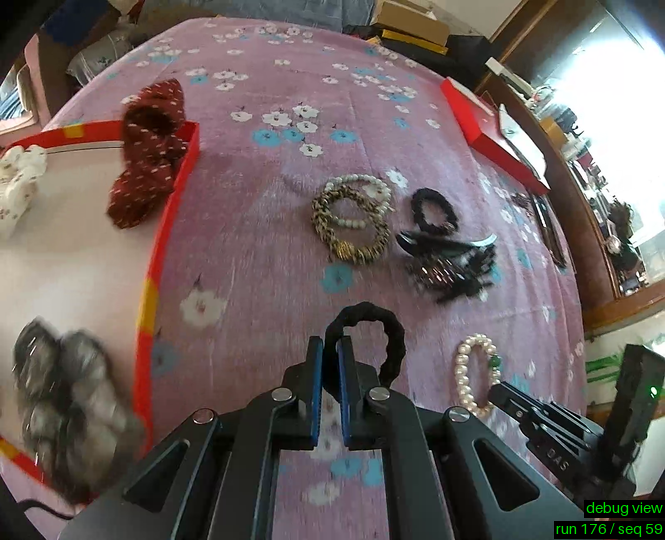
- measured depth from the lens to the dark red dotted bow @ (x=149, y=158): 9.9 cm.
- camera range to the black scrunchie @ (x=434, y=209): 23.3 cm.
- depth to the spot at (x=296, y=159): 19.8 cm.
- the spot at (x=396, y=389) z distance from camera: 15.8 cm.
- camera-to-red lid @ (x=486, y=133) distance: 30.8 cm.
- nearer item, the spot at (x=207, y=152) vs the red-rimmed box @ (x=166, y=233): The red-rimmed box @ (x=166, y=233).
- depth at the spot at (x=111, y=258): 11.7 cm.
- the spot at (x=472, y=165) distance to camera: 30.3 cm.
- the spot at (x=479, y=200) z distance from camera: 27.4 cm.
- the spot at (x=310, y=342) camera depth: 11.4 cm.
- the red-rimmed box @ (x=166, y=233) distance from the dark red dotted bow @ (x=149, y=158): 4.7 cm.
